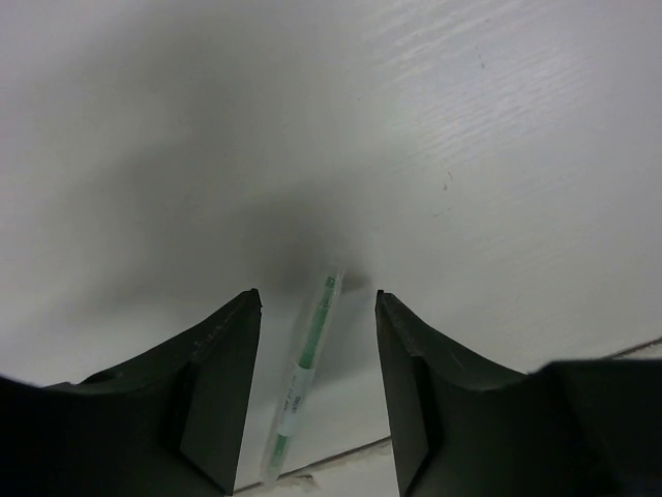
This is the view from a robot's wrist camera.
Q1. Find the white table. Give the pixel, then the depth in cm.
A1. (497, 124), 13 cm

